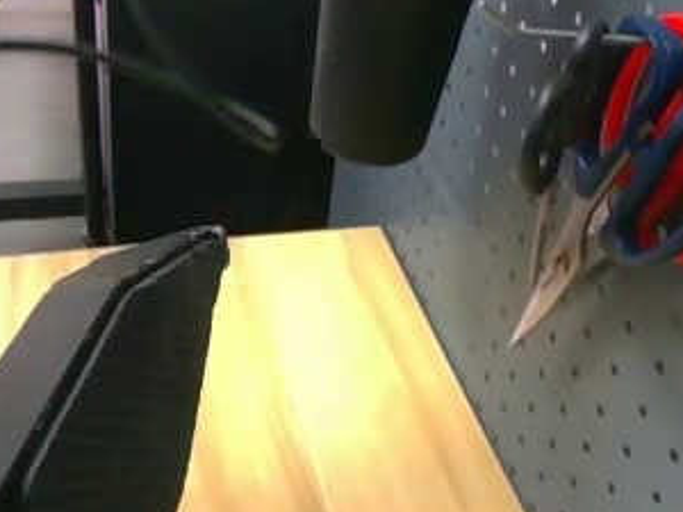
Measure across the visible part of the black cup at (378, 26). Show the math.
Actual size ~ 6.7 cm
Edges: (319, 25), (460, 29)
Size in pixels = sqrt((460 - 319)**2 + (29 - 25)**2) = 141 px
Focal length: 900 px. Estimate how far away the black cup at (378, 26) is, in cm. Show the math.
Depth = focal length * actual size / size in pixels = 900 * 6.7 / 141 = 42.8 cm
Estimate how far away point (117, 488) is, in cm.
7.4
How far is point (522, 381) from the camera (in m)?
0.47
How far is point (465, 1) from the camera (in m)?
0.41
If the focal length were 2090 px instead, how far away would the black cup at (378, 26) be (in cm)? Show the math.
Depth = focal length * actual size / size in pixels = 2090 * 6.7 / 141 = 99.3 cm
